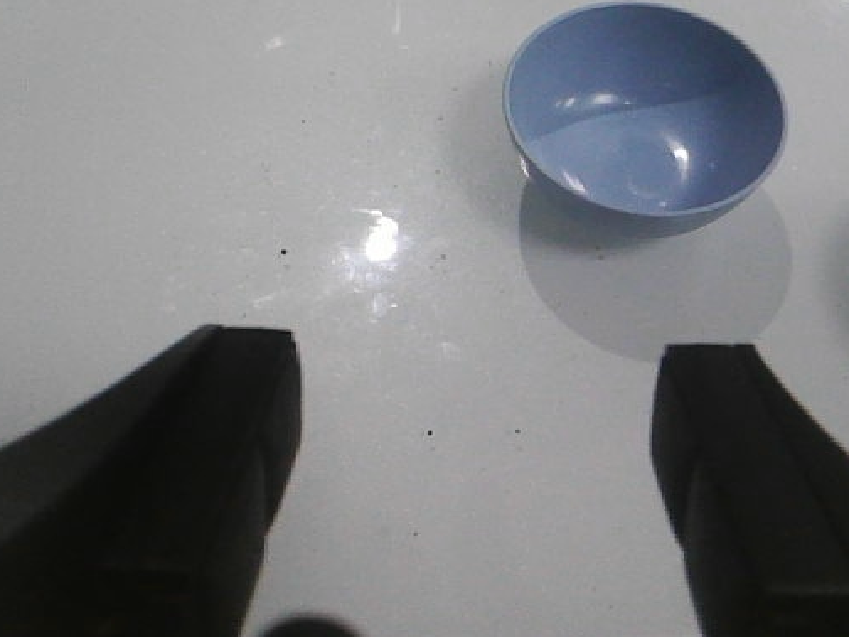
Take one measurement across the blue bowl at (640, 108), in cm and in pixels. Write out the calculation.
Real size ≈ 13.2 cm
Edge pixels: (509, 70), (778, 152)
Size in the image = √((778 − 509)² + (152 − 70)²) = 281 px
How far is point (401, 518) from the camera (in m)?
0.335
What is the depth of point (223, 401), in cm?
9.6
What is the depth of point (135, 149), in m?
0.436
